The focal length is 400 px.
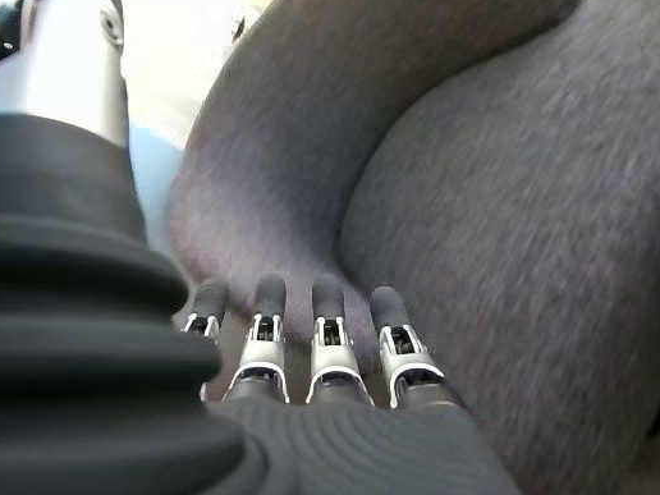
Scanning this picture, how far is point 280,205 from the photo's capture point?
83.1cm

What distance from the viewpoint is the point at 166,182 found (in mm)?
950

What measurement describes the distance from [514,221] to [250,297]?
0.342 metres

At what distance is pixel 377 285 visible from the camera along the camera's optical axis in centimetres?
67.0

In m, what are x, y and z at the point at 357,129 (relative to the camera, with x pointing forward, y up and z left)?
(0.901, 0.269, -0.060)

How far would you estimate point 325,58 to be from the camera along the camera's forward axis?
2.694 feet

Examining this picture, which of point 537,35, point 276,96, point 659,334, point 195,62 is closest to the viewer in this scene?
point 659,334

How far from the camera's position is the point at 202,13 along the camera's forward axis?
183.0 cm

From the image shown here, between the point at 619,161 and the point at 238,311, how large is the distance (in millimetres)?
468

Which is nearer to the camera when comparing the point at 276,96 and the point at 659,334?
the point at 659,334

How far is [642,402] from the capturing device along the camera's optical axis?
0.429 m

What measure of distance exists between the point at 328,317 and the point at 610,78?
51.6 centimetres

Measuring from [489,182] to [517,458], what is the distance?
1.034 ft

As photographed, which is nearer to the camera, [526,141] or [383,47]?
[526,141]

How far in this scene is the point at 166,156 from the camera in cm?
94.5

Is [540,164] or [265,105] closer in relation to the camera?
[540,164]

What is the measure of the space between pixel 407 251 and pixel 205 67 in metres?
1.685

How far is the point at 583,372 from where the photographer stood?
0.409 meters

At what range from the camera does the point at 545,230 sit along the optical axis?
46.6 cm

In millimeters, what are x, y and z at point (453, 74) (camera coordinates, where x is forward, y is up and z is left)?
(767, 328, -230)

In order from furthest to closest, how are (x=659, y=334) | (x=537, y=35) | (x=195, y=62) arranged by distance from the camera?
1. (x=195, y=62)
2. (x=537, y=35)
3. (x=659, y=334)

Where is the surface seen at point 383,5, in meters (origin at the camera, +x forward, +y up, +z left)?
(0.696, 0.431, -0.093)

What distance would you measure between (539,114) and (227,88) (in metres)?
0.622
